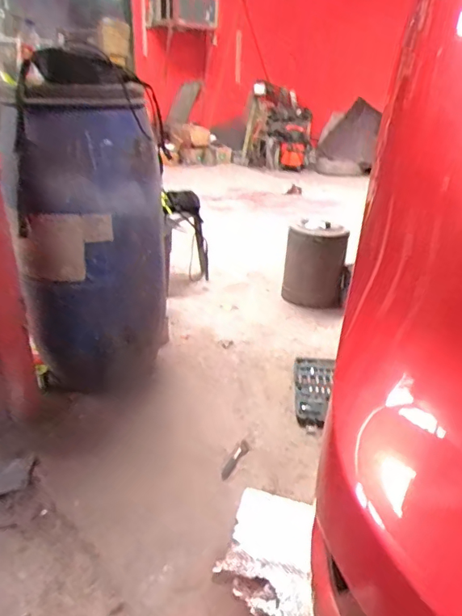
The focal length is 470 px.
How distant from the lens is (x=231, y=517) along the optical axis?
1200 millimetres

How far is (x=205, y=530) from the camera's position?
1.16 m

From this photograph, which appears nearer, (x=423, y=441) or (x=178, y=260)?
(x=423, y=441)

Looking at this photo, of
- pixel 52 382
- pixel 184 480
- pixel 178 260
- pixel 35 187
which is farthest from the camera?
pixel 178 260

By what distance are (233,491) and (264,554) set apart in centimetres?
20.7

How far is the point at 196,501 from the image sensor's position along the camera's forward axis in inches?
48.44

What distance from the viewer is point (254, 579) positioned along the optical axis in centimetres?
106.2

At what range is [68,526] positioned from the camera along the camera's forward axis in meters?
1.18

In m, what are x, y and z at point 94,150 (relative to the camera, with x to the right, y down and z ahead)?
(-0.414, -0.478, 1.443)

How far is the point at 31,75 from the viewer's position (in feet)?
5.13

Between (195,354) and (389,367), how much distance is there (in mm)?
1513

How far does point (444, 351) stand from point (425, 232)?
0.15 m

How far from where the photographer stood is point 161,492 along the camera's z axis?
1243 mm

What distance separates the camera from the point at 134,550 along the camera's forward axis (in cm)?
108.4

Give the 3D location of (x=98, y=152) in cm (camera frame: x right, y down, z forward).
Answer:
(-40.7, -47.9, 146.0)

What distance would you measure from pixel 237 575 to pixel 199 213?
82.88 inches

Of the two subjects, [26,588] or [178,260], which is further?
[178,260]

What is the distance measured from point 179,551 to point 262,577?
19.8 centimetres

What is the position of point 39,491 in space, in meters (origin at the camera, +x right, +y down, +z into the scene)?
(-0.504, 0.482, 1.244)

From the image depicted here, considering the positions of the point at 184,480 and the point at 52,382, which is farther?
the point at 52,382

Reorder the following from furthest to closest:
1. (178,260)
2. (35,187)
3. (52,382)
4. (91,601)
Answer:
(178,260) → (52,382) → (35,187) → (91,601)

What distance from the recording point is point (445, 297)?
481 millimetres

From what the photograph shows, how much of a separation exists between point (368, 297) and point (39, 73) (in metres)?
1.60
